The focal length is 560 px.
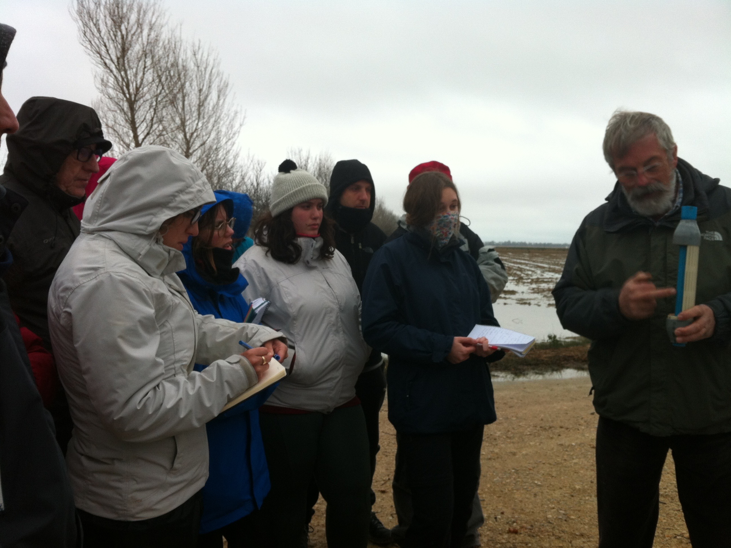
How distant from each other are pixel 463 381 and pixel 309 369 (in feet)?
2.41

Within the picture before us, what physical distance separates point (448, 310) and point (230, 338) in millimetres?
1058

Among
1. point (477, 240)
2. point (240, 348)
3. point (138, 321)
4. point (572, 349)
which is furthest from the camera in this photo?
point (572, 349)

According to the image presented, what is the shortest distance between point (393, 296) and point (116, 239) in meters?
1.33

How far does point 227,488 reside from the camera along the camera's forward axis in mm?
2168

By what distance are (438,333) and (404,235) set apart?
55 cm

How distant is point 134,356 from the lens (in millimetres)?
1597

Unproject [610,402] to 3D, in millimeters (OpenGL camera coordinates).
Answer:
(1077, -564, -2454)

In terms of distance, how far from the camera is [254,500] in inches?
89.1

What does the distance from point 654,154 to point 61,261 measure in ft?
8.27

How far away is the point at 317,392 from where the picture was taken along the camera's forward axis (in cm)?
261

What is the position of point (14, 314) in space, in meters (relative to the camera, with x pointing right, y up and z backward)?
(-1.31, -0.15, -2.09)

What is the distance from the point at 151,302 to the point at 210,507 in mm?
931

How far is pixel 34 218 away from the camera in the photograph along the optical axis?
2.28m

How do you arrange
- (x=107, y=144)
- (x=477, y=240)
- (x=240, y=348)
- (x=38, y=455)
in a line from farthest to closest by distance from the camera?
(x=477, y=240) > (x=107, y=144) > (x=240, y=348) > (x=38, y=455)

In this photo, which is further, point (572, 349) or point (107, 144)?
point (572, 349)

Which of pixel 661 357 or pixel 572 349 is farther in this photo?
pixel 572 349

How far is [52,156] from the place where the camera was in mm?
2372

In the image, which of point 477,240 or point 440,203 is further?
point 477,240

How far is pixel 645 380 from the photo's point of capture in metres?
2.37

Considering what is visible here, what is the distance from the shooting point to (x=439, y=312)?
268 centimetres

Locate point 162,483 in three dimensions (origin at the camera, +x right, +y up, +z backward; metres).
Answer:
(-0.63, -0.66, -1.75)

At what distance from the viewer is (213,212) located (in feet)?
7.95
